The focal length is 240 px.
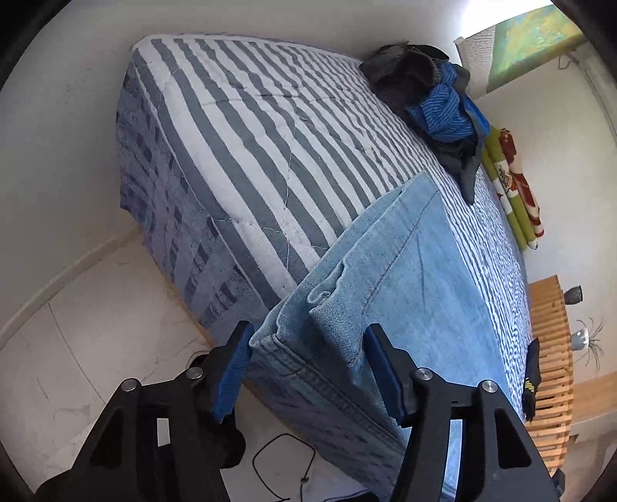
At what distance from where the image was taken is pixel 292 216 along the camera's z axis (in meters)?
0.141

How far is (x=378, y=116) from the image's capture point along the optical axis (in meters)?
0.264

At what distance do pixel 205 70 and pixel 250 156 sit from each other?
10.2 cm

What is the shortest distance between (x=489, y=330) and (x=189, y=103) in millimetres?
430

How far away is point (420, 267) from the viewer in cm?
18.2

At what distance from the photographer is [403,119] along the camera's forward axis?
0.321m

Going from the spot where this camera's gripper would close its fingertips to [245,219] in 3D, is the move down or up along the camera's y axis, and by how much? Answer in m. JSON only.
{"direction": "up", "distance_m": 0.059}

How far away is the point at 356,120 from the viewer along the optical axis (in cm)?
22.1

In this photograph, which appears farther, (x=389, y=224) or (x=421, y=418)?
(x=389, y=224)

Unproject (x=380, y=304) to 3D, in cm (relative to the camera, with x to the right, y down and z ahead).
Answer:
(4.3, 2.5, 13.4)

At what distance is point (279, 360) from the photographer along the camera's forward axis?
0.106 m

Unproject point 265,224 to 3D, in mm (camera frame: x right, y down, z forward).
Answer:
(-24, -21, 134)

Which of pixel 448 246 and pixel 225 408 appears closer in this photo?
pixel 225 408

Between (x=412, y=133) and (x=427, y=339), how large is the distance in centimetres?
32.3

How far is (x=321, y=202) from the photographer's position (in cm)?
15.4

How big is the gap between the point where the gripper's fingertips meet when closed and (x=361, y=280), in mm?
38

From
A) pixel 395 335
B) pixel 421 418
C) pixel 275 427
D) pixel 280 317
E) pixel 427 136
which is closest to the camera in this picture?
pixel 421 418

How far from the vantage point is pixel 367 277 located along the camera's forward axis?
0.436 ft

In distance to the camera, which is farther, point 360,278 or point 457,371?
point 457,371

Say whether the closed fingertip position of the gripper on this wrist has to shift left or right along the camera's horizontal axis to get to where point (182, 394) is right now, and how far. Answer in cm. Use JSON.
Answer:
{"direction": "left", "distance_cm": 4.1}

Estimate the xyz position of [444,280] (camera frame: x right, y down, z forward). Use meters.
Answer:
(0.133, 0.018, 0.205)

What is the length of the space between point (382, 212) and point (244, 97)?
0.141m

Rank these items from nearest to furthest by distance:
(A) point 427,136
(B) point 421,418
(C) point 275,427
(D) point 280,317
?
1. (B) point 421,418
2. (D) point 280,317
3. (A) point 427,136
4. (C) point 275,427

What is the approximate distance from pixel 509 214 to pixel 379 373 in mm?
1667

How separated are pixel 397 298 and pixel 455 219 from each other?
238mm

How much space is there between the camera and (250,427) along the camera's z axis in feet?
1.703

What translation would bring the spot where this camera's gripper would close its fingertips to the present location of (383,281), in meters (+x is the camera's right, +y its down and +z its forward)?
(0.047, -0.022, 0.013)
